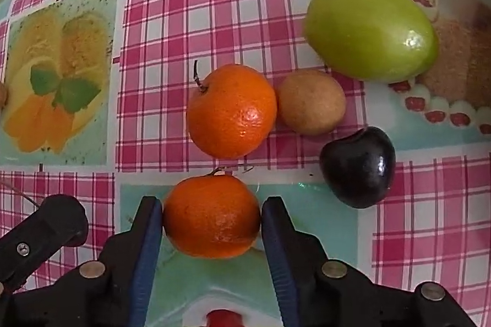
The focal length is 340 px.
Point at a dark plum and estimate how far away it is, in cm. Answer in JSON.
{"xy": [357, 158], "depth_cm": 11.0}
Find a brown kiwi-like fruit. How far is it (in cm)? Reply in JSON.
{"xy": [310, 101], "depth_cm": 12.0}
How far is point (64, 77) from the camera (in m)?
0.202
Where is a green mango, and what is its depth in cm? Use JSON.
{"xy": [371, 30], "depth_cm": 10.4}
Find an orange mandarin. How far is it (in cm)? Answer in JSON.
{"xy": [213, 217], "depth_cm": 11.3}
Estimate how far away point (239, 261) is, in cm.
14.0
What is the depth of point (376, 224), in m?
0.121
